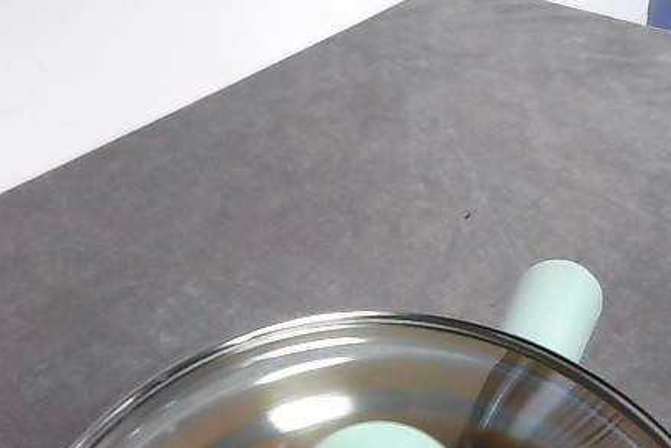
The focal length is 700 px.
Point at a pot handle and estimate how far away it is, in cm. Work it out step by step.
Location: (554, 313)
Opposite edges: (518, 286), (596, 322)
Span in the image = sqrt((596 - 518)^2 + (322 - 286)^2) = 86 px
Real span: about 2.9 cm
Distance from the camera = focal length * real span / span in the image = 700 * 2.9 / 86 = 23.6 cm
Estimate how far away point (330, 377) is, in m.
0.177
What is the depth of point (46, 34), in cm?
49.6
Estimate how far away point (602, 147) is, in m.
0.535
